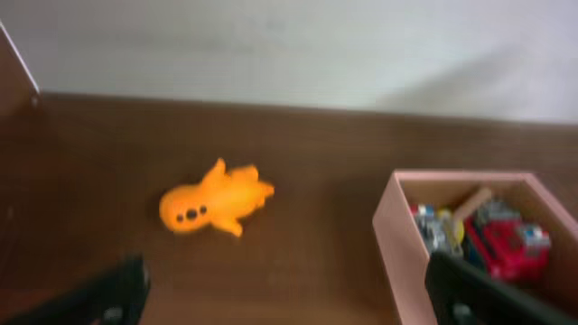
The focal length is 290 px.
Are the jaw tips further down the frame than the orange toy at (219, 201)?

yes

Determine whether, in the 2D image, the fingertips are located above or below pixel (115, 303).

above

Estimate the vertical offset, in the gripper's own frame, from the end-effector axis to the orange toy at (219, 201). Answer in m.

0.139 meters down

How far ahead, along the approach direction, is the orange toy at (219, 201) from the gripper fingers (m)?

0.247 meters

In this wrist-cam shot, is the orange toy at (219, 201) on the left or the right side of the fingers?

left

